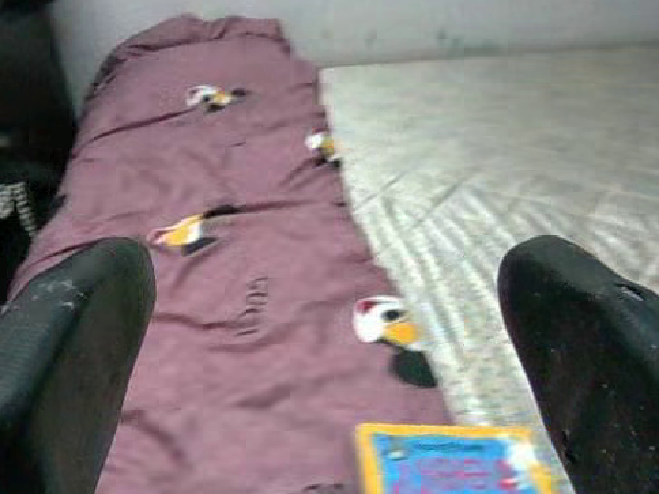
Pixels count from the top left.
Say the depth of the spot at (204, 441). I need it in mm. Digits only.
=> 460
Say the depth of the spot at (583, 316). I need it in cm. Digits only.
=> 7.7
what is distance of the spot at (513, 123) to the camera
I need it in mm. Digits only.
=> 1082
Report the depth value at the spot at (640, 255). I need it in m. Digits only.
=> 0.729
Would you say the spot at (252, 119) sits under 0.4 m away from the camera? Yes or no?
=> No.
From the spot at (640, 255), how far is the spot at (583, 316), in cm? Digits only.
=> 74.5
